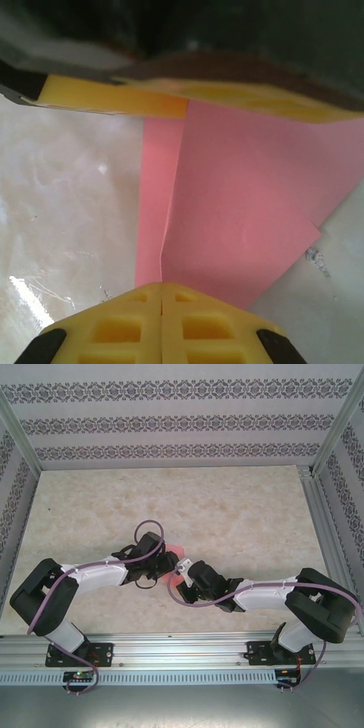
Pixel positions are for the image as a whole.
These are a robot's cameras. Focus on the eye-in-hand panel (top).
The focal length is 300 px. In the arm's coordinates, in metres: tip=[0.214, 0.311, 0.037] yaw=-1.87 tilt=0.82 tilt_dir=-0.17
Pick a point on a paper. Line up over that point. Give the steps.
Paper: pixel (245, 212)
Going straight down, the gripper lands at: (172, 298)
Gap right in the picture ≈ 0.031 m
Gap up in the picture ≈ 0.034 m
Picture right, in the arm's axes = (cos(yaw), sin(yaw)) = (cos(-1.87), sin(-1.87)) = (-0.295, -0.956)
Picture up, in the arm's axes = (-sin(yaw), cos(yaw)) = (0.956, -0.295)
Move = gap right × picture right + gap up × picture up = 0.031 × (-0.295, -0.956) + 0.034 × (0.956, -0.295) = (0.023, -0.040) m
New position = tip + move = (0.214, 0.311) + (0.023, -0.040) = (0.237, 0.271) m
Distance to move = √(0.023² + (-0.040)²) = 0.046 m
Lined up already (within 0.02 m)? 0.046 ≥ 0.02, so no
